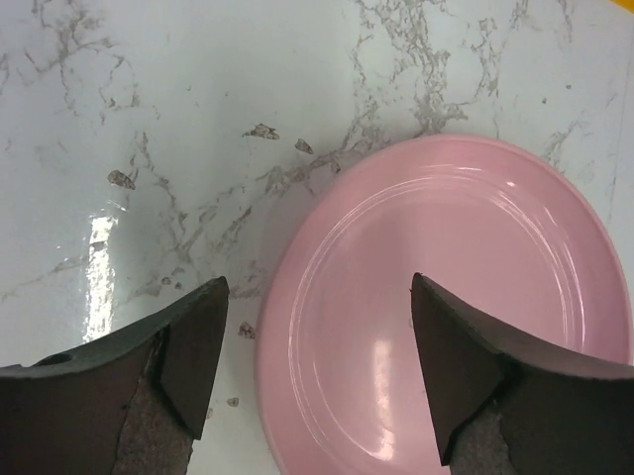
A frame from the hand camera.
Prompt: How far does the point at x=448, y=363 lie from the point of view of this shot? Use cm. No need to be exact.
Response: Roughly 10 centimetres

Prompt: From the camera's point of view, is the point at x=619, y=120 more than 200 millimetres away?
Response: Yep

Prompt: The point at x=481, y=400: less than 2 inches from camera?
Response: Nope

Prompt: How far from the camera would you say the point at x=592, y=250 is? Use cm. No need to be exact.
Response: Roughly 21 centimetres

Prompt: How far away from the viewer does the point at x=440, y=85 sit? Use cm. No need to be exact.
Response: Roughly 20 centimetres

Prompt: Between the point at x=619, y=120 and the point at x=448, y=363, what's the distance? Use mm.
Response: Roughly 249 millimetres

